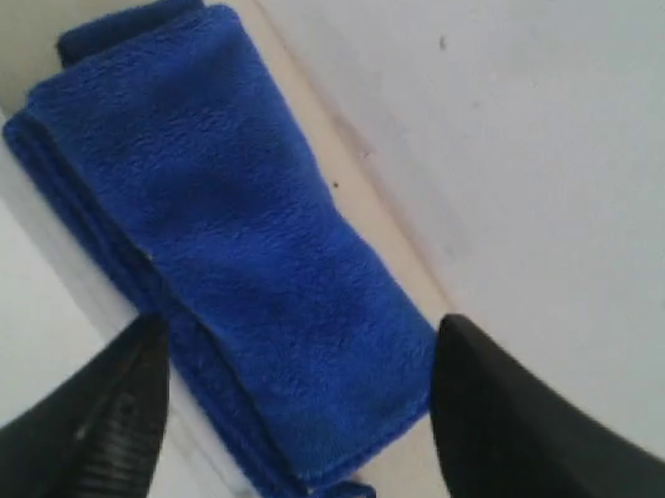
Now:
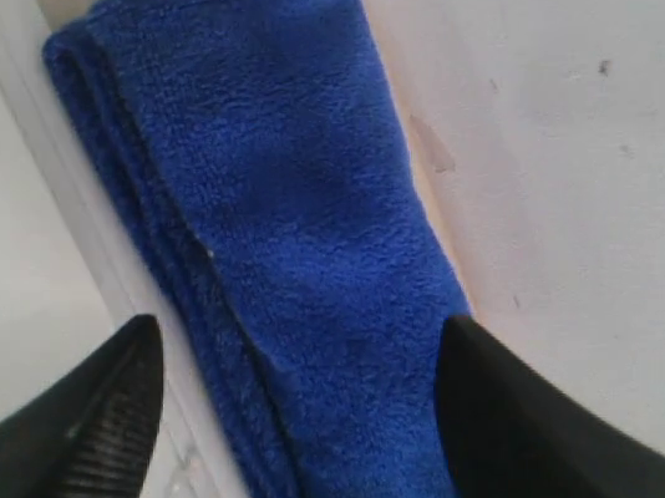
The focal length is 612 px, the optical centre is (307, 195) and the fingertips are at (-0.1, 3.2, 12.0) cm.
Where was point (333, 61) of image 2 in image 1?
[218, 92]
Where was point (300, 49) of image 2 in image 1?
[188, 89]
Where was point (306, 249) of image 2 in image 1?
[218, 239]
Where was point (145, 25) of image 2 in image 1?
[63, 101]
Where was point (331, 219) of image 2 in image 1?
[234, 212]
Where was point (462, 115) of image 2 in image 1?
[365, 105]
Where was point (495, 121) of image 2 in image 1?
[386, 105]
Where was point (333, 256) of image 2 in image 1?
[241, 240]
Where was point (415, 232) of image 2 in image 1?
[308, 209]
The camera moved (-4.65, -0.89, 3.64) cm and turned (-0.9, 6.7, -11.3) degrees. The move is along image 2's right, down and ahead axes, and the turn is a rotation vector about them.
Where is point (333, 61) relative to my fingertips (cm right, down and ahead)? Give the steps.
Same point in image 1: (218, 92)
Lens distortion: small
Corrected for the turn = (218, 92) rotated by (0.9, -6.7, 11.3) degrees = (167, 57)
Shift in x = 167 − 333 = -166 px
Pixels from centre = 167 − 307 = -140 px
Depth = (focal length × move right − pixels from centre × move ahead) / shift = (612 × (-4.65) − (-140) × 3.64) / (-166) = (-2845.8 − (-509.6)) / (-166) = -2336.2 / (-166) = 14.1 cm
Right of the camera = (x − centre x) × depth / focal length = (333 − 307) × 14.1 / 612 = 0.6 cm
Down from the camera = (y − centre y) × depth / focal length = (61 − 195) × 14.1 / 612 = -3.1 cm
Offset = (right, down, depth) − fingertips = (0.6, -3.1, 14.1) − (-0.1, 3.2, 12.0) = (0.7, -6.3, 2.1) cm
Would closing now pinch that exact spot? no
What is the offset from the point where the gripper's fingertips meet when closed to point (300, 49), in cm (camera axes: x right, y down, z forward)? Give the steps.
Same point in image 1: (188, 89)
Lens distortion: small
Corrected for the turn = (188, 89) rotated by (0.9, -6.7, 11.3) degrees = (137, 47)
Shift in x = 137 − 300 = -163 px
Pixels from centre = 137 − 307 = -170 px
Depth = (focal length × move right − pixels from centre × move ahead) / shift = (612 × (-4.65) − (-170) × 3.64) / (-163) = (-2845.8 − (-618.8)) / (-163) = -2227 / (-163) = 13.7 cm
Right of the camera = (x − centre x) × depth / focal length = (300 − 307) × 13.7 / 612 = -0.2 cm
Down from the camera = (y − centre y) × depth / focal length = (49 − 195) × 13.7 / 612 = -3.3 cm
Offset = (right, down, depth) − fingertips = (-0.2, -3.3, 13.7) − (-0.1, 3.2, 12.0) = (-0.1, -6.5, 1.7) cm
Would closing now pinch that exact spot? no
